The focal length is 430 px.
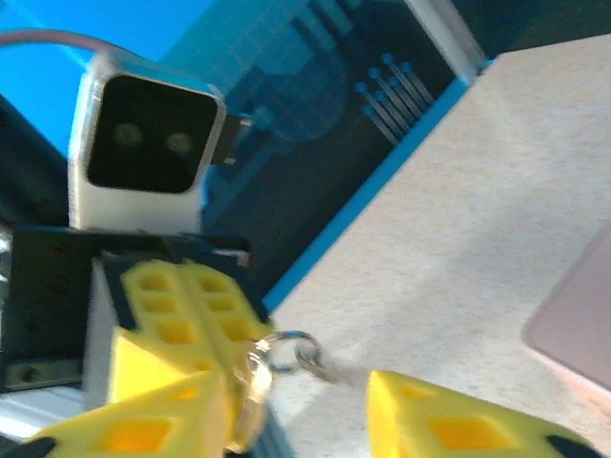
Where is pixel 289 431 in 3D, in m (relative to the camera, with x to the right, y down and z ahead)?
(-0.021, 0.253, 0.530)

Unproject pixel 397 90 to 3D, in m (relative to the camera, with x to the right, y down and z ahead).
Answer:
(0.175, -0.266, 0.826)

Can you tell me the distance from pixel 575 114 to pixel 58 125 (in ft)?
2.351

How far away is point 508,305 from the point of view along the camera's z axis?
43.8 cm

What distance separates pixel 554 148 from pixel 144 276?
553 mm

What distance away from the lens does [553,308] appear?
1.015 feet

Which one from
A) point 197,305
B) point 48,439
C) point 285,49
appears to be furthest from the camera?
point 285,49

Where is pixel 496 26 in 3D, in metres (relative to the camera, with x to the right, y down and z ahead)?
(0.331, -0.350, 0.750)

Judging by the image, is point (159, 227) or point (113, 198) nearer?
point (113, 198)

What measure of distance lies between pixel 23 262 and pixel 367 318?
1.565 feet

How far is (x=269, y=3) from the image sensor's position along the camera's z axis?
27.78 inches

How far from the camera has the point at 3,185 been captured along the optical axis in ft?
0.625

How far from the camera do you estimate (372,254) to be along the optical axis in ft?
2.162

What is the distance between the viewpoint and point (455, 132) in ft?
2.371

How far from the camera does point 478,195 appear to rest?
0.580m

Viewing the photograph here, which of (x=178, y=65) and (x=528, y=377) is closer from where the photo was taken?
(x=528, y=377)

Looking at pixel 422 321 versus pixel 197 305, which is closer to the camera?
pixel 197 305

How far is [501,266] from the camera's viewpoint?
47.7 cm

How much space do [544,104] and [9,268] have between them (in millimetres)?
668

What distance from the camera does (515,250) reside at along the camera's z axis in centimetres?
47.7

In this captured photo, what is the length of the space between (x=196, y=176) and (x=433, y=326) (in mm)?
394

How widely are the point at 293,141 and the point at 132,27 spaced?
1.029 feet

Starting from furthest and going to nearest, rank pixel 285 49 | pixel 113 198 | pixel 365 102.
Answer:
1. pixel 365 102
2. pixel 285 49
3. pixel 113 198
